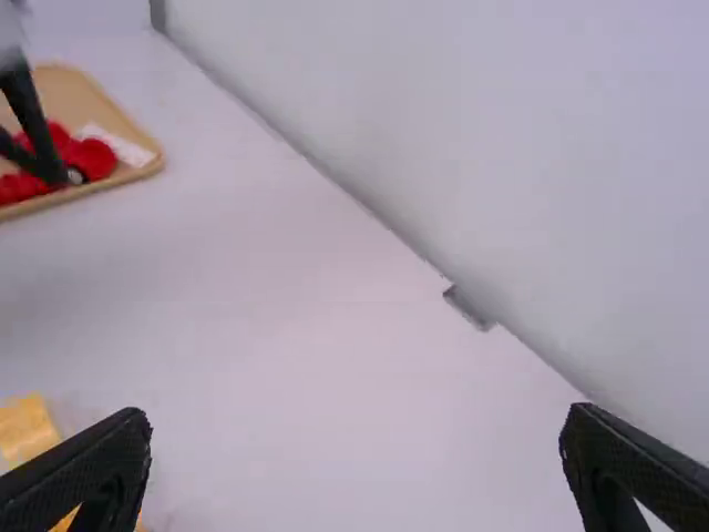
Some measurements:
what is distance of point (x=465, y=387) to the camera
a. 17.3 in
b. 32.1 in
a
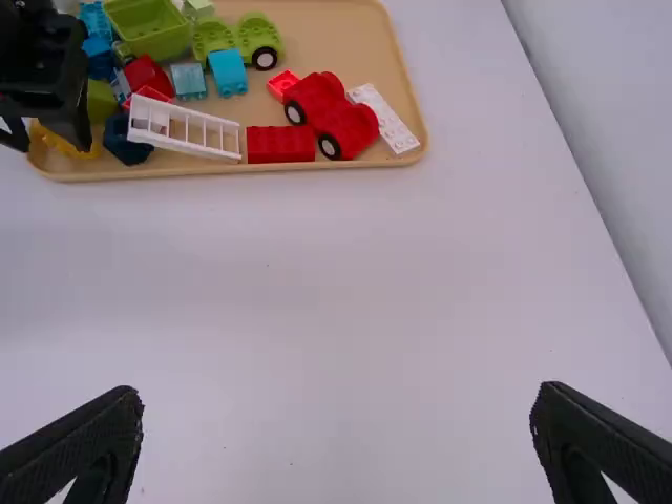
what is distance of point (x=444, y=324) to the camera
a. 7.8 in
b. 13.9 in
b
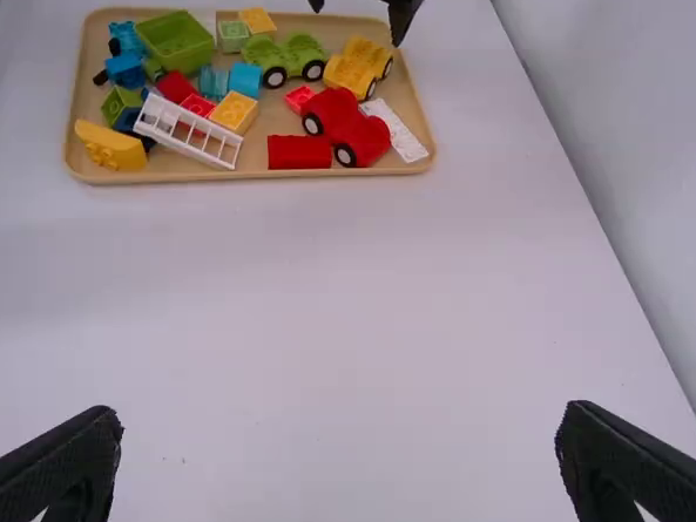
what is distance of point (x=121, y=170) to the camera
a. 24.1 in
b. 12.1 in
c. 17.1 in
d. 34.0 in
c
